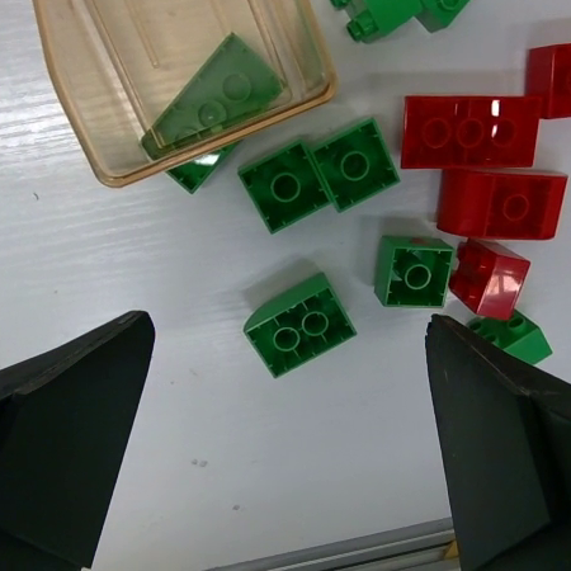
(1) What's the depth of the curved green brick at (415, 265) in this frame in inches? Number only.
Solution: 9
(2) If the gripper moves 10 in in the direction it points, is it still short of the tan-tinted container at (130, 28), or not?
Solution: No.
(3) The curved green brick at (415, 265) is on the left or the right of the end effector?
Solution: right
